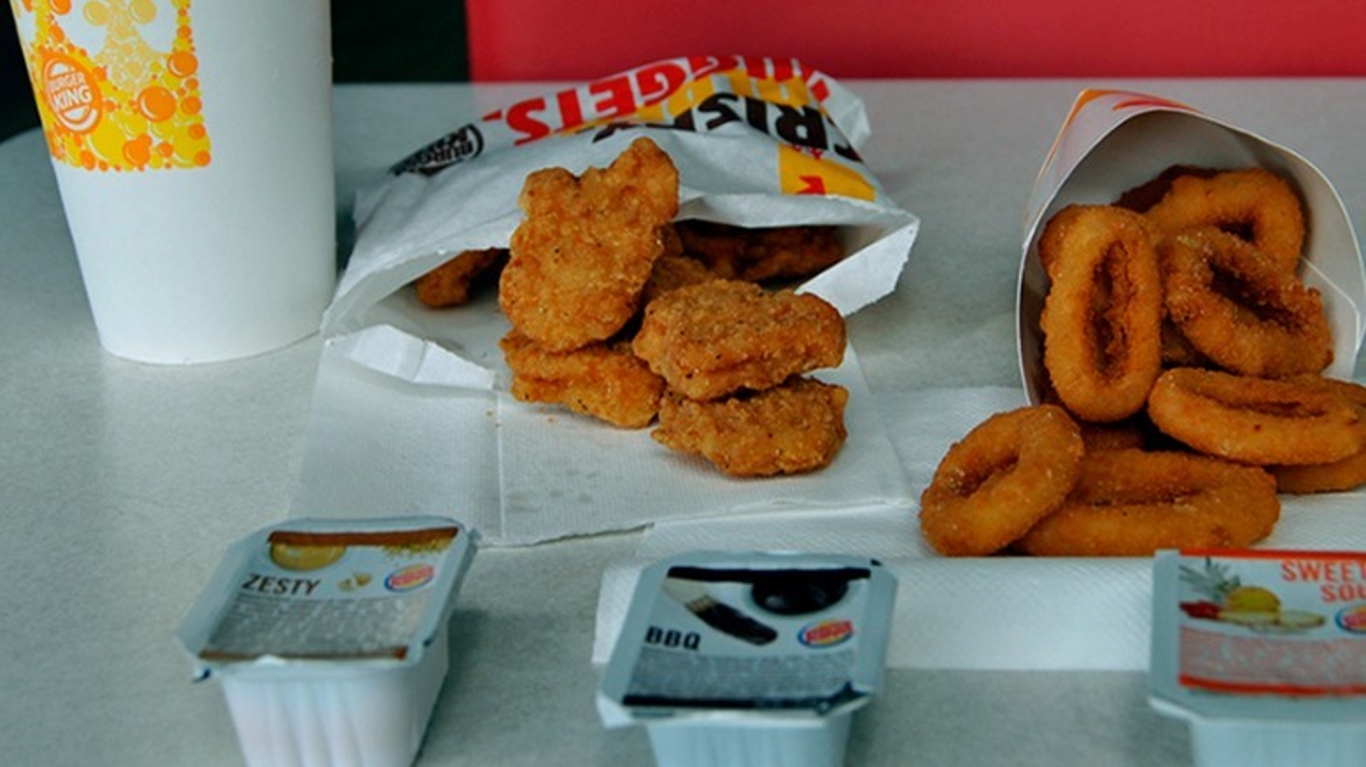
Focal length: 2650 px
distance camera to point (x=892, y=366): 66.8cm.
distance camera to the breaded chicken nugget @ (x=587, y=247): 63.6cm.
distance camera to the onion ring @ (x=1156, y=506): 56.1cm.
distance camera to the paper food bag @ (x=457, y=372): 65.8cm.
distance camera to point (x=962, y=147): 83.3cm.
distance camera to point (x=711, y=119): 72.2cm.
